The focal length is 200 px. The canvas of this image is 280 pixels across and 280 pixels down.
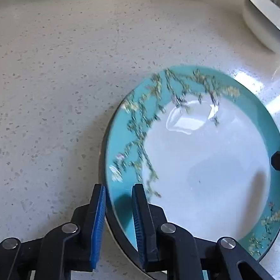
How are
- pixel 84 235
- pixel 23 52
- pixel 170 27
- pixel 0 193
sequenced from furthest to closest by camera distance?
pixel 170 27
pixel 23 52
pixel 0 193
pixel 84 235

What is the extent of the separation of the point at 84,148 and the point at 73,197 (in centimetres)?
4.3

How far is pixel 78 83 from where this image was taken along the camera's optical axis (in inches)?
7.33

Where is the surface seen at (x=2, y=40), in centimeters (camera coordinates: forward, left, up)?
(18.5, 17.8, 13.6)

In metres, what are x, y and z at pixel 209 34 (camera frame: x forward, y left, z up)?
(0.262, -0.113, 0.165)

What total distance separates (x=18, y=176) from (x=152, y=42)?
0.707 ft

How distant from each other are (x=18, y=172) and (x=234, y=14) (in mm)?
465

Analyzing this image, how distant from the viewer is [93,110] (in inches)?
7.08

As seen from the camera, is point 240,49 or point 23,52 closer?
point 23,52

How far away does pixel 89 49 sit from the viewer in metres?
0.203

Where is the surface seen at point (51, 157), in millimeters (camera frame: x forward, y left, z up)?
(157, 77, -15)

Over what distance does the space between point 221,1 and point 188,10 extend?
145mm

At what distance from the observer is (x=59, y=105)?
0.572ft

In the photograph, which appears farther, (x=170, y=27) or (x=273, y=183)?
(x=170, y=27)

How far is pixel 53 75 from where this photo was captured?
0.600 feet

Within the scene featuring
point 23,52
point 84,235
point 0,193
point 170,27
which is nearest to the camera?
point 84,235

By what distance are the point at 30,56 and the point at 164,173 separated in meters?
0.195

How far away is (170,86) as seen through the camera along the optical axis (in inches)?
7.60

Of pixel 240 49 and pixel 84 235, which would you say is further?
pixel 240 49

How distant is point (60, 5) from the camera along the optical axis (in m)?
0.224

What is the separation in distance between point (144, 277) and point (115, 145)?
0.117 metres

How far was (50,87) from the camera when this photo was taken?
17.8 cm

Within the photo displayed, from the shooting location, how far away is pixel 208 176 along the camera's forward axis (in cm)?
18.3
